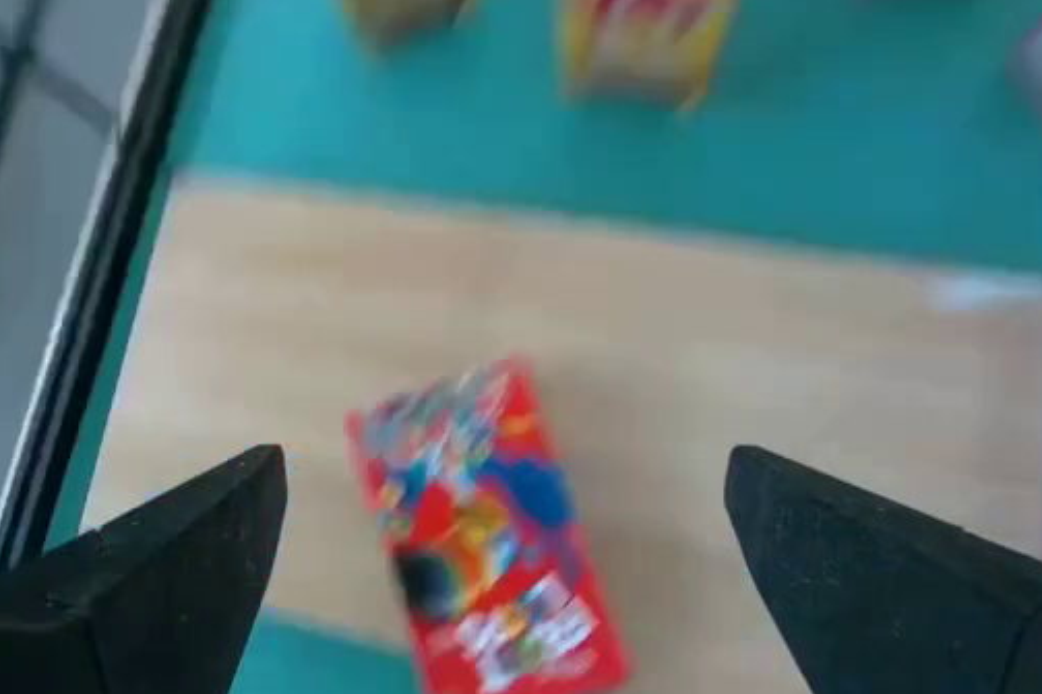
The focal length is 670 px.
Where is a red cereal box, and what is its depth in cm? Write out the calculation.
Pixel: (513, 633)
Edge pixels: (398, 577), (575, 519)
Apparent size = sqrt((575 - 398)^2 + (577 - 519)^2) = 186 px
Physical size ≈ 6.9 cm
Depth = focal length * physical size / apparent size = 670 * 6.9 / 186 = 24.9 cm
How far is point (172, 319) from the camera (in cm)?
33.4
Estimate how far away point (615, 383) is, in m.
0.288
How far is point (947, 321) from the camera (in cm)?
26.7
